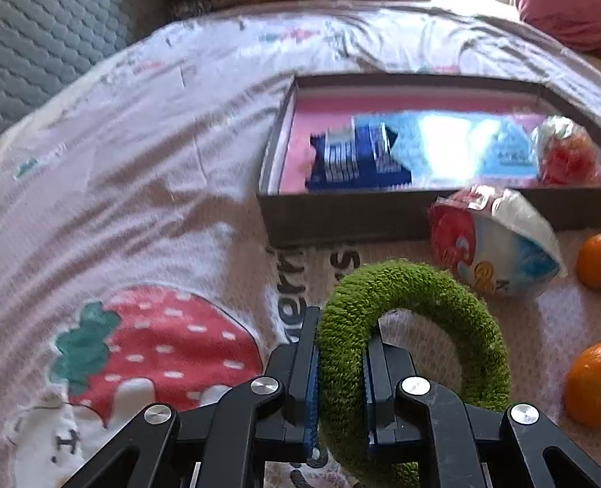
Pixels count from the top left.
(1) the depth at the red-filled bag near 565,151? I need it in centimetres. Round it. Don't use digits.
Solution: Eighteen centimetres.
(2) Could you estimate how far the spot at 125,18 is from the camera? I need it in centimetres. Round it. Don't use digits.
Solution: Eighty-two centimetres.
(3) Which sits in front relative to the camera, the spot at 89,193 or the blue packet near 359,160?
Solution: The blue packet near 359,160.
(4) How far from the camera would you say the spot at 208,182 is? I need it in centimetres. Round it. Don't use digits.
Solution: Twenty-six centimetres.
